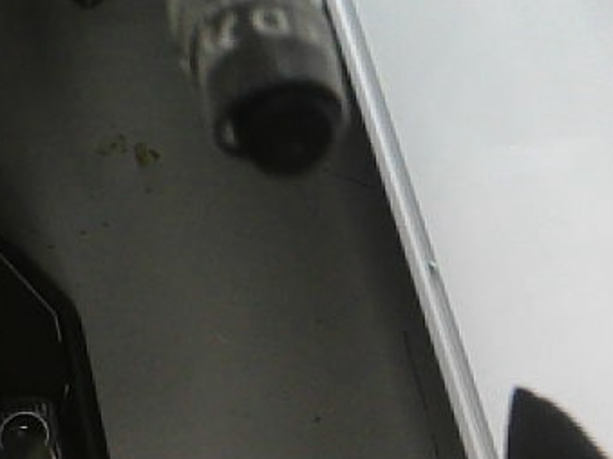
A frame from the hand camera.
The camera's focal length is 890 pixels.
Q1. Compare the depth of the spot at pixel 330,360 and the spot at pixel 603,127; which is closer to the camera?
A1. the spot at pixel 603,127

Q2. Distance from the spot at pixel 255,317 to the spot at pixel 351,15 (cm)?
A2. 65.0 centimetres

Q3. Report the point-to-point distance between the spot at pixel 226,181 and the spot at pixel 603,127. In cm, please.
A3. 79.6 centimetres

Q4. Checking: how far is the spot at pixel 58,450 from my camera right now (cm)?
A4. 87.0 centimetres

